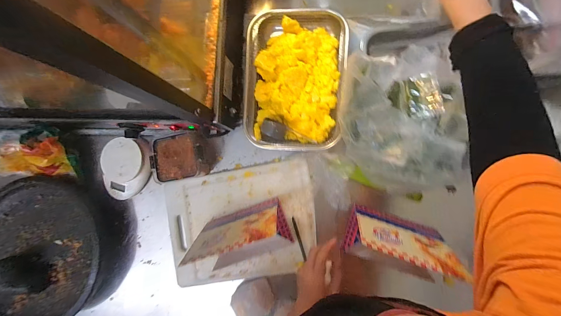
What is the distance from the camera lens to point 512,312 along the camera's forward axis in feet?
0.58

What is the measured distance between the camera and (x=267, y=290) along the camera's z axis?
0.51m

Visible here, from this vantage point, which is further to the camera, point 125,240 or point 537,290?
point 125,240

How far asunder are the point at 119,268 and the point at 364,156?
64.0 cm

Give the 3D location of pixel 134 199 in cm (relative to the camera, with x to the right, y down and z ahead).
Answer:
(-36.9, 10.5, 60.5)

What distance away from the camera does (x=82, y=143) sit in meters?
0.61

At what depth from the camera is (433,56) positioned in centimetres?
48.1

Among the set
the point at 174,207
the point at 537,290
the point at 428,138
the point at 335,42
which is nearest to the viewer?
the point at 537,290

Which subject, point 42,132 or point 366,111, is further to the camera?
point 42,132

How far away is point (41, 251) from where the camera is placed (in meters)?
0.58

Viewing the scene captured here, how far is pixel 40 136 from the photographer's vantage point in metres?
0.57

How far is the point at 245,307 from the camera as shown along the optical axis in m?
0.49

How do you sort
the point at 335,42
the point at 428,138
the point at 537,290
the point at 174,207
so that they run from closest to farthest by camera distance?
the point at 537,290 < the point at 428,138 < the point at 335,42 < the point at 174,207

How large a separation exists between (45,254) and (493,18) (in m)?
0.98

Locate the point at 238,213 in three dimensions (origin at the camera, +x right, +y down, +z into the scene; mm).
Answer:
(-95, 125, 541)

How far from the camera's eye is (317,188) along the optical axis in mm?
524

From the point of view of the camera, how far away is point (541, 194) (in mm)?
217

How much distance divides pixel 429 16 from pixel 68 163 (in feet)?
2.99

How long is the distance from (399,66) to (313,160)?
0.875 ft

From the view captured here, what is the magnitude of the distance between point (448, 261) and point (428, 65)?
0.36 meters

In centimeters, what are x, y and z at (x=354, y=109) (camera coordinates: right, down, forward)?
(13.8, -8.9, 44.6)

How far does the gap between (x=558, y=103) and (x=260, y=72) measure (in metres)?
0.56
